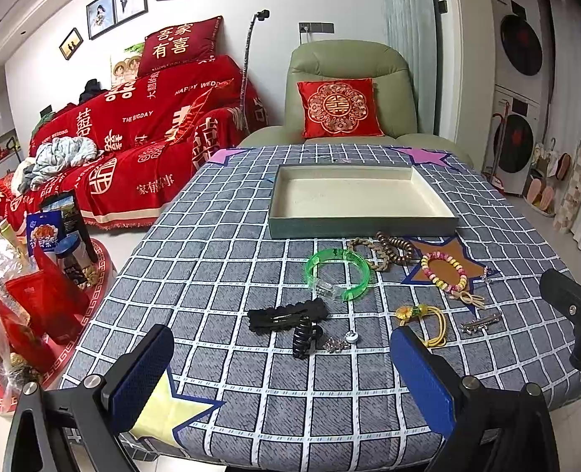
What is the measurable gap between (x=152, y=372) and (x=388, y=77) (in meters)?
1.656

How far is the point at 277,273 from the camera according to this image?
313mm

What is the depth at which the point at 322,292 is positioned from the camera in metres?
0.283

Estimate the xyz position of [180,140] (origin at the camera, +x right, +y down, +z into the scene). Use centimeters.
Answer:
(-57.8, -51.9, 122.7)

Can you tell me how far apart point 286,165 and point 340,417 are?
1.509ft

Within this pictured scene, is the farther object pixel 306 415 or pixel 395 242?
pixel 395 242

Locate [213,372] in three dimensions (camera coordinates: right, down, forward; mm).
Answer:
(-71, 126, 207)

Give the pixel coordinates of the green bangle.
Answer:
[338,274]

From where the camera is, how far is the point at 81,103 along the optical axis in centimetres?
153.7

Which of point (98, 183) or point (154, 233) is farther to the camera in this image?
point (98, 183)

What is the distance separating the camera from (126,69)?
146.9 centimetres

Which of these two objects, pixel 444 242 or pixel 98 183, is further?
pixel 98 183

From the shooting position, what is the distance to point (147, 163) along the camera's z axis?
118.6 cm

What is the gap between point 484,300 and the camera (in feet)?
0.812

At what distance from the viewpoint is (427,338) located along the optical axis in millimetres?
221

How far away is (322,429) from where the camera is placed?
6.33 inches

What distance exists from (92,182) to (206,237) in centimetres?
139.6

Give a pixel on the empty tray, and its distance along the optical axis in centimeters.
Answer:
[361,226], 34.9 centimeters

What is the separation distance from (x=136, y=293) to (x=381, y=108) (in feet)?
4.644
